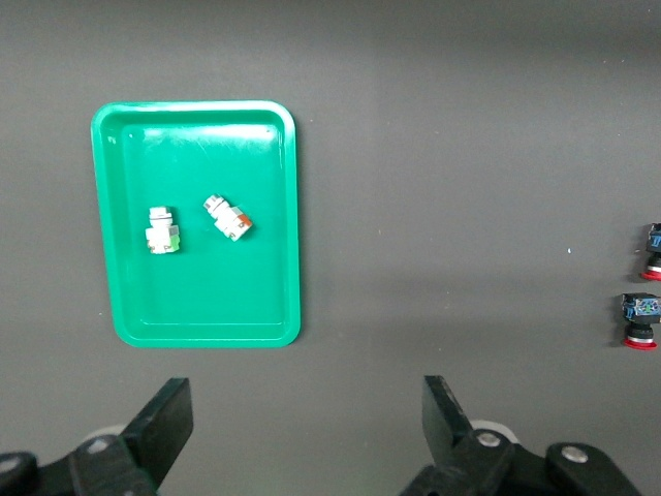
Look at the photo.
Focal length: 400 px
The distance from the camera to pixel (226,159) is 544 mm.
A straight line from pixel (226,159) to pixel (125,48) would be 192 mm long.
Pixel (151,305) sits 584 mm from the camera.
